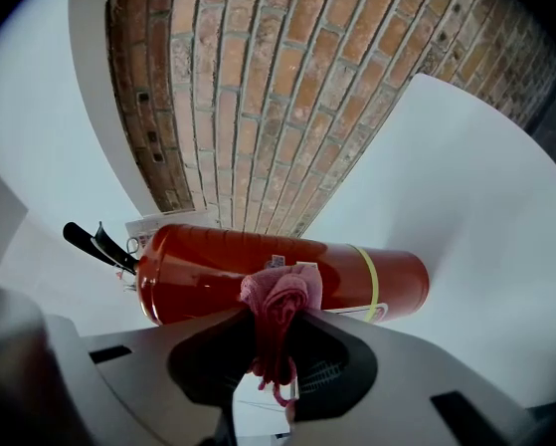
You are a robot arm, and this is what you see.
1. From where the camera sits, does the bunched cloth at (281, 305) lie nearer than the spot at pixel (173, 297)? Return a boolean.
True
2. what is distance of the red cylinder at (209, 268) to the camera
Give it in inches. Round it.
5
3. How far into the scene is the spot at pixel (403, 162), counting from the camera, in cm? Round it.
27
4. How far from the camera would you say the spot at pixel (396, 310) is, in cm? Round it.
16
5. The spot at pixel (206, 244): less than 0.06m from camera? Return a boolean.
False
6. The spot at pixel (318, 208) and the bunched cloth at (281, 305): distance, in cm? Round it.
58
